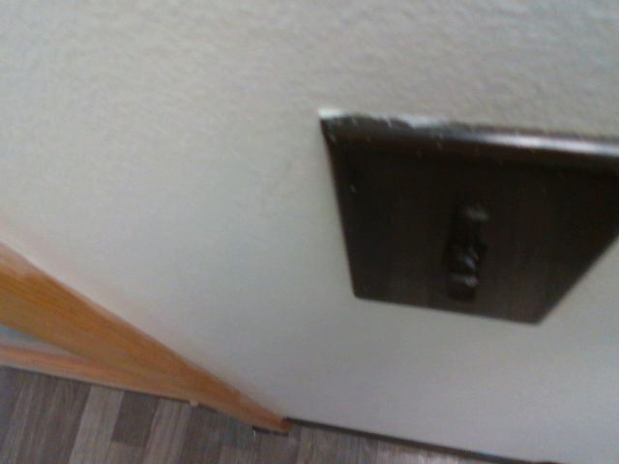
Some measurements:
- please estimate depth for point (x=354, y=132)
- 13.8 centimetres.
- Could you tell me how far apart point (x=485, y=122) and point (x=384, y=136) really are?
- 2.2 centimetres.
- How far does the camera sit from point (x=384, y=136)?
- 13.7 centimetres.
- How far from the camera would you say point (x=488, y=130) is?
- 13.2 centimetres.
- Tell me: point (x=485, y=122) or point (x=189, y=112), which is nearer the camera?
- Point (x=485, y=122).
